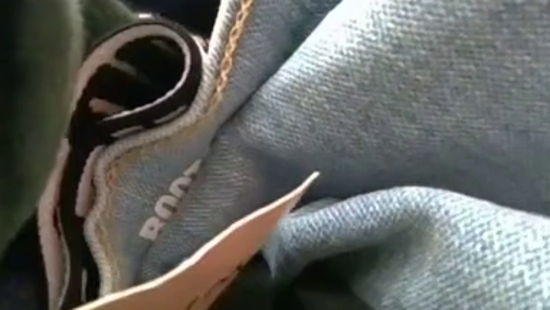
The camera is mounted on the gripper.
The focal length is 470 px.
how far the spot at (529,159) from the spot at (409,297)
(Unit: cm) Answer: I'd say 3.8 centimeters.
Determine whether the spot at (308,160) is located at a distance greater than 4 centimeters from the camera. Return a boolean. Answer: True
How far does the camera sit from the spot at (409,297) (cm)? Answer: Its depth is about 7.4 centimeters.
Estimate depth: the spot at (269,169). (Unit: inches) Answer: Its depth is about 3.7 inches.
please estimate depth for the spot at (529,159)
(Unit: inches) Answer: About 3.6 inches from the camera.
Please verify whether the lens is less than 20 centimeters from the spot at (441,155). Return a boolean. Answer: True
